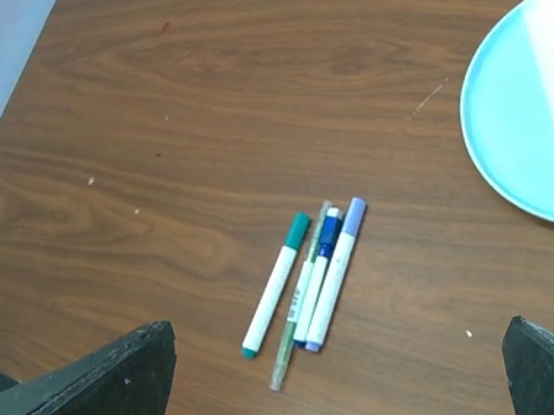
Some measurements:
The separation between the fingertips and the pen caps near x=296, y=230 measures 12.6 in.
